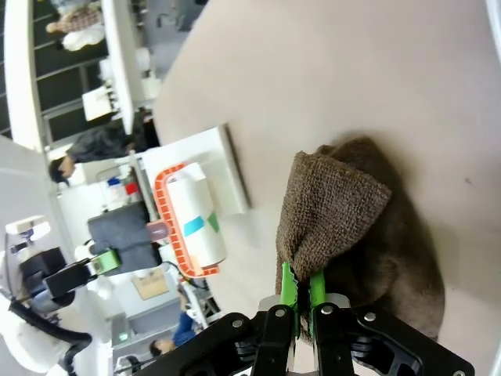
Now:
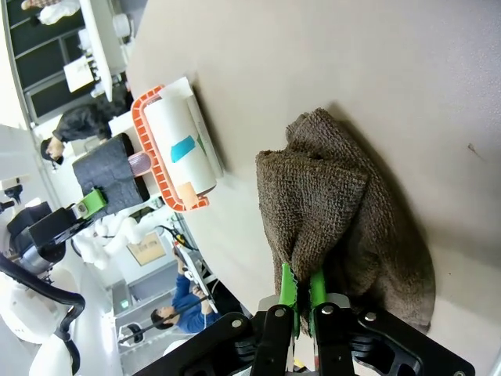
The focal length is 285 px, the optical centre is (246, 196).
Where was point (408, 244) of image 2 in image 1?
[420, 261]
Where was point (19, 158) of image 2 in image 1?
[32, 179]
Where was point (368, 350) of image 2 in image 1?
on the gripper
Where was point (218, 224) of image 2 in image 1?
[235, 258]
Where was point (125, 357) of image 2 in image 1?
out of view
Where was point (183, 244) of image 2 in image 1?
[189, 281]
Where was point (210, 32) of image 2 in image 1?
[248, 76]
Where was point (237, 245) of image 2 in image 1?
[253, 279]
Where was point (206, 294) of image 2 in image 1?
hidden
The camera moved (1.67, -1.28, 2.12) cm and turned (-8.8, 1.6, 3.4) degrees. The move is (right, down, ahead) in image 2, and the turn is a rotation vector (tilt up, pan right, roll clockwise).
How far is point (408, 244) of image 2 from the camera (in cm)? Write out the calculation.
Match in image 1: (420, 261)
Lens distortion: too large to triangulate
Depth ≈ 11.4 cm
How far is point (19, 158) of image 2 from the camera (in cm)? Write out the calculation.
Match in image 1: (32, 179)
Lens distortion: too large to triangulate
Depth ≈ 341.3 cm
